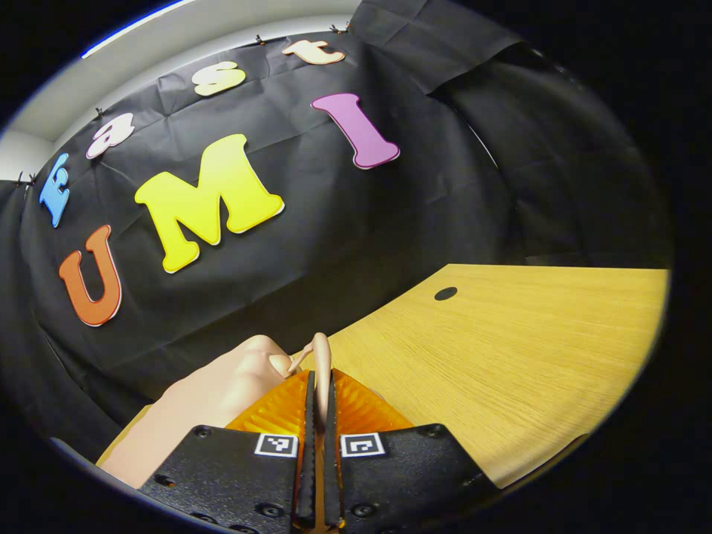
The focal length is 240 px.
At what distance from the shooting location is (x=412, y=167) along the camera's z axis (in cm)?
56.8

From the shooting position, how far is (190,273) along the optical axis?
0.432 meters

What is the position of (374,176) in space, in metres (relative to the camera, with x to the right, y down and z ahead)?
(0.052, -0.253, 0.540)

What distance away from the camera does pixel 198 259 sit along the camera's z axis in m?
0.437

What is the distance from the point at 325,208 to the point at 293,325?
0.307 m

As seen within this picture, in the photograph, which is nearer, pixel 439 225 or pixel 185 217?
pixel 185 217

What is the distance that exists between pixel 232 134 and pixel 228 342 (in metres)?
0.596

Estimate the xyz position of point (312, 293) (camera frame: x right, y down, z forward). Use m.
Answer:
(-0.095, 0.066, 0.508)

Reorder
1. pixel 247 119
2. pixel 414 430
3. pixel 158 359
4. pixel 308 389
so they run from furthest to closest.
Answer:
pixel 247 119 → pixel 158 359 → pixel 308 389 → pixel 414 430

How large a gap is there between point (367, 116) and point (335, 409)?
0.716 metres

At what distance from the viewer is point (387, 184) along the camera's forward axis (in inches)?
21.63

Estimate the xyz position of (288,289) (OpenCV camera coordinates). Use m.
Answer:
(-0.146, 0.056, 0.492)

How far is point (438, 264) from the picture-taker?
1.957ft

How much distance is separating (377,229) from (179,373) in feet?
2.149

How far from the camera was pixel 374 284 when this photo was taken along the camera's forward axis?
55.1 cm

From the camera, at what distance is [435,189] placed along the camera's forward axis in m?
0.586

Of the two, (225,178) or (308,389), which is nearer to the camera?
(308,389)

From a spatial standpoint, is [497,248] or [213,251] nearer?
[213,251]

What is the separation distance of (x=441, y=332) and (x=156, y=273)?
24.74 inches

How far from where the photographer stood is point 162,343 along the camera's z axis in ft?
1.329

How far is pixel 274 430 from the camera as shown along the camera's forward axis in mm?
66

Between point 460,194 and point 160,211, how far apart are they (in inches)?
31.43

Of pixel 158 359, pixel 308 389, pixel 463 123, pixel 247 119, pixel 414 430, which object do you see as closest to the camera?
pixel 414 430
